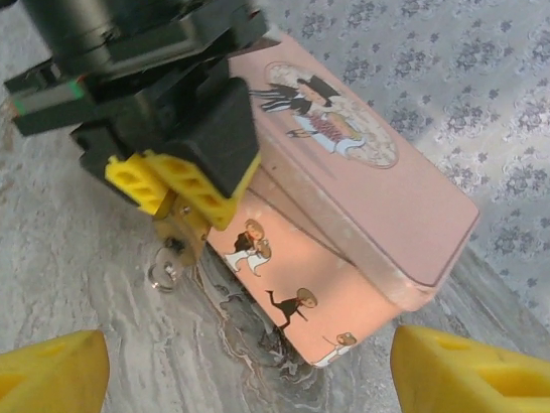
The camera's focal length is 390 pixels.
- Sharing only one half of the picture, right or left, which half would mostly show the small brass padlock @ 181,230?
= left
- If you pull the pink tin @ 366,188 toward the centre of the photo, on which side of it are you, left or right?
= left
